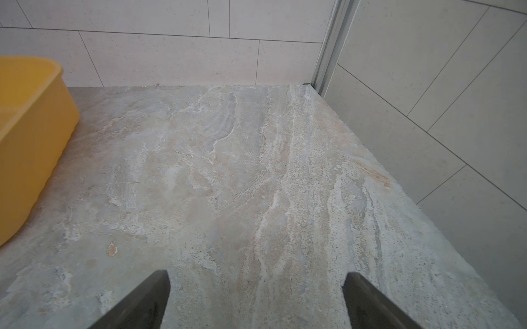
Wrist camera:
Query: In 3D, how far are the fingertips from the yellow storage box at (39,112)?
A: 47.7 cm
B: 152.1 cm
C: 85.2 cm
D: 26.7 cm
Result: D
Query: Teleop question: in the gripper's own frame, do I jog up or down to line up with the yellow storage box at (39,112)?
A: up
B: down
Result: A
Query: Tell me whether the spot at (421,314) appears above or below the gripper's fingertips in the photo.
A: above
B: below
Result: B
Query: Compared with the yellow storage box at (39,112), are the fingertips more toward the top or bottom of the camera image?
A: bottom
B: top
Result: A
